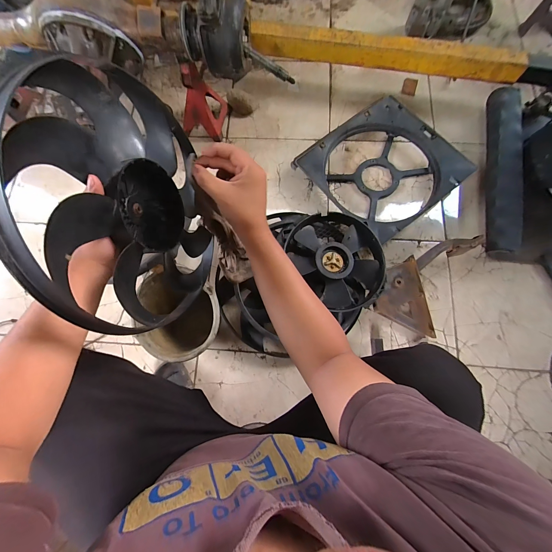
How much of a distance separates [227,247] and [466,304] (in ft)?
2.44

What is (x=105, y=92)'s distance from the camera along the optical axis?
13.34 inches

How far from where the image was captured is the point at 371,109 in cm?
92.3

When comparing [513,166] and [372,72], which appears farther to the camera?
[372,72]

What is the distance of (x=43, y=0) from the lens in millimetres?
634

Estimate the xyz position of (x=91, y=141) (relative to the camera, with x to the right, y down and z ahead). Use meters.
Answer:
(-0.221, -0.161, 0.313)

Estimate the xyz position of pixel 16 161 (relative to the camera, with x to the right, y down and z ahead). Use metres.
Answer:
(-0.256, -0.113, 0.257)

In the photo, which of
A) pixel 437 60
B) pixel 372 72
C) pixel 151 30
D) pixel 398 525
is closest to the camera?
pixel 398 525

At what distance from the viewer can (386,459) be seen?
0.25 metres

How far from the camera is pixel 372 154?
0.96 m

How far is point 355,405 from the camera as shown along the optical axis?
31.7 cm

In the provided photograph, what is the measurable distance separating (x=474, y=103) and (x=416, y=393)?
1.18 m

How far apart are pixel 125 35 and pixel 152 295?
70.2 cm

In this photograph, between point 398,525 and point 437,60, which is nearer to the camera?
point 398,525

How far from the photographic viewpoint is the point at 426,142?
2.980 feet

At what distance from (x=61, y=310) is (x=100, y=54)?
0.80 meters

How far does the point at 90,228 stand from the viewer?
12.72 inches

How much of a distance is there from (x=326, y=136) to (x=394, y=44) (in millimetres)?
339

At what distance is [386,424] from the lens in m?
0.27

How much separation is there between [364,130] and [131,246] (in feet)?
3.05

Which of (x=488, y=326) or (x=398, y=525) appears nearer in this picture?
(x=398, y=525)

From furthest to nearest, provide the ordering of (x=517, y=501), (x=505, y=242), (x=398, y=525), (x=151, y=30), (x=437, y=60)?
(x=437, y=60), (x=505, y=242), (x=151, y=30), (x=398, y=525), (x=517, y=501)

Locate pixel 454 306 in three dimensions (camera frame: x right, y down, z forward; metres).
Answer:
(0.552, 0.095, 0.807)
